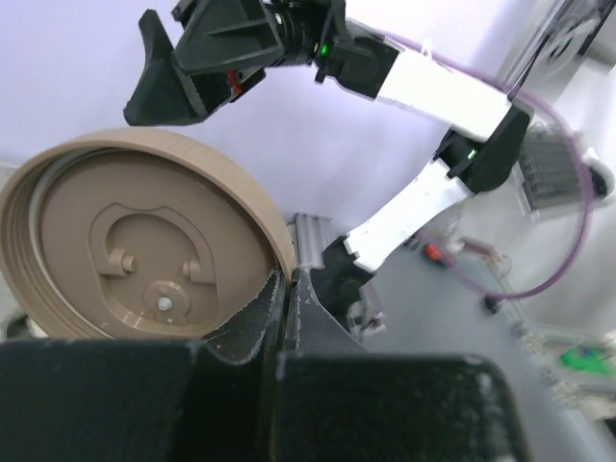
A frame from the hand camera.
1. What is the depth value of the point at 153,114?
About 301 millimeters.
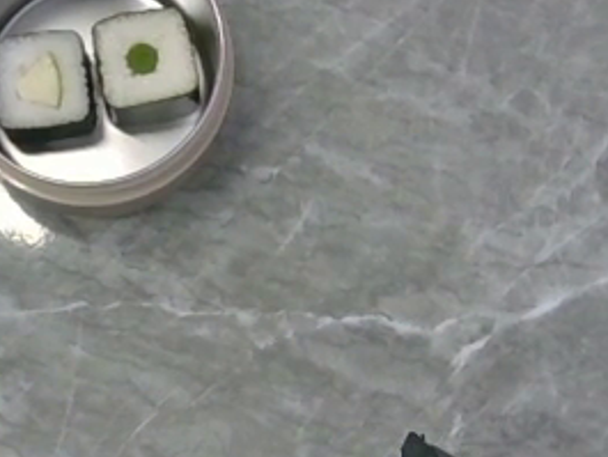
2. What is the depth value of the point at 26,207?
About 398 millimeters.
